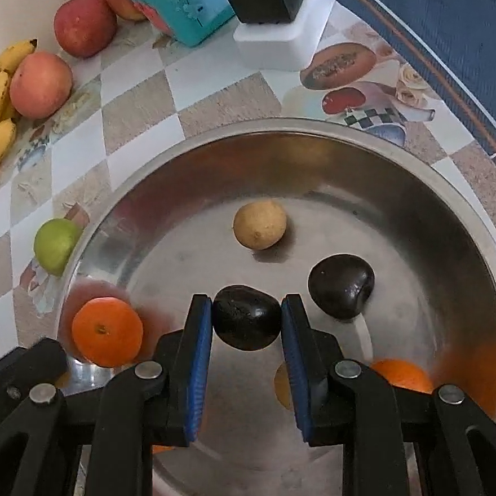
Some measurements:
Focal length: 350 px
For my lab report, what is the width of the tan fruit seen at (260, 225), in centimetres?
2.7 cm.
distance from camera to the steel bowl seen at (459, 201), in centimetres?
11.8 cm.
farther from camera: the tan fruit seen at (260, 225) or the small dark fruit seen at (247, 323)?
The tan fruit.
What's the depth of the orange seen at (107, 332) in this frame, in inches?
6.3 in.
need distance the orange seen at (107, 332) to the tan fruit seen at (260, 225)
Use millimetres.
94 mm.
